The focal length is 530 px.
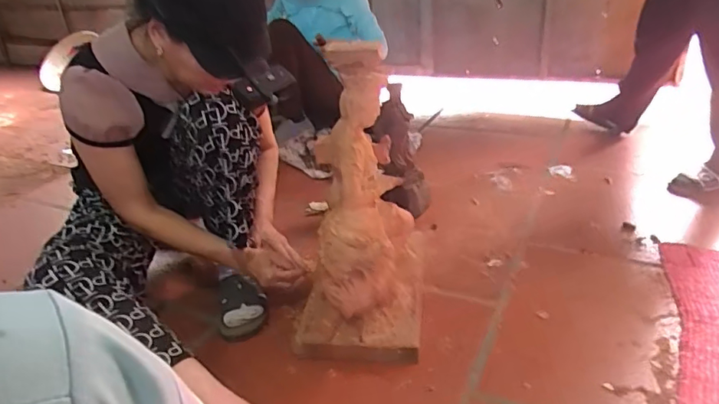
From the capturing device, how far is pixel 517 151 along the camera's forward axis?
178.9cm

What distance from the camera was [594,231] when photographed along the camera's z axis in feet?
4.297

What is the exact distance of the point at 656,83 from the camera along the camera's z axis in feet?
5.857

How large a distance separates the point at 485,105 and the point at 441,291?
129.4 centimetres

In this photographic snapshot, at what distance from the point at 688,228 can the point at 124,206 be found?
1295 millimetres

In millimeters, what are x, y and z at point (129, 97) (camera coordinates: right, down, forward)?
(-363, -165, 833)

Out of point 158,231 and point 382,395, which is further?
point 158,231

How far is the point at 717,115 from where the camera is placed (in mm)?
1487

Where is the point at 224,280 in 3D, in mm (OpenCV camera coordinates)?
(-269, 157, 1055)

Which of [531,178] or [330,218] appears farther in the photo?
[531,178]

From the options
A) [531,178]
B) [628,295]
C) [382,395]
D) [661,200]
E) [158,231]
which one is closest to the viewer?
[382,395]

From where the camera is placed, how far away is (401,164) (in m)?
1.334

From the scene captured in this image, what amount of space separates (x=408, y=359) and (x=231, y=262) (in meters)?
0.381

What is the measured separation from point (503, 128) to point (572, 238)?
2.809 feet

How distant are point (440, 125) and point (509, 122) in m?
0.275

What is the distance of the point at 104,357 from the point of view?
6.77 inches

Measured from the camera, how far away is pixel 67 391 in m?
0.158

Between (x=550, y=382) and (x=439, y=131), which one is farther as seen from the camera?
(x=439, y=131)

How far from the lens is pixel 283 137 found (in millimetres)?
1927

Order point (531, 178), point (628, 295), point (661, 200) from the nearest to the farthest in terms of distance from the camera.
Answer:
point (628, 295) → point (661, 200) → point (531, 178)

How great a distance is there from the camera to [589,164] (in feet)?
5.502

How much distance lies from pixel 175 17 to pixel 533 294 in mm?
852

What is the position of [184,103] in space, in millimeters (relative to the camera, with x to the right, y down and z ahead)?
(-307, -172, 924)
